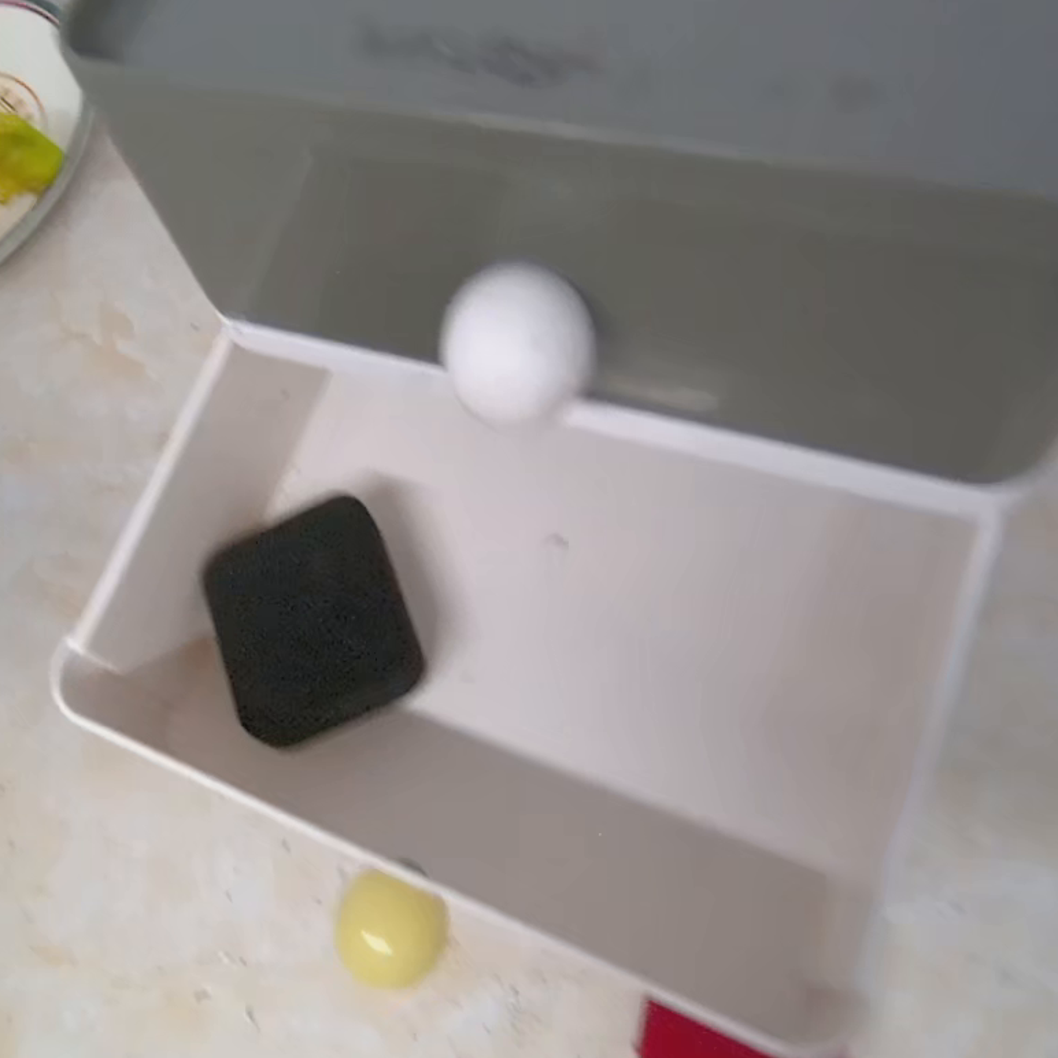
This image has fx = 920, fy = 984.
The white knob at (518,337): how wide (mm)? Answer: 29
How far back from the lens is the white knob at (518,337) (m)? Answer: 0.170
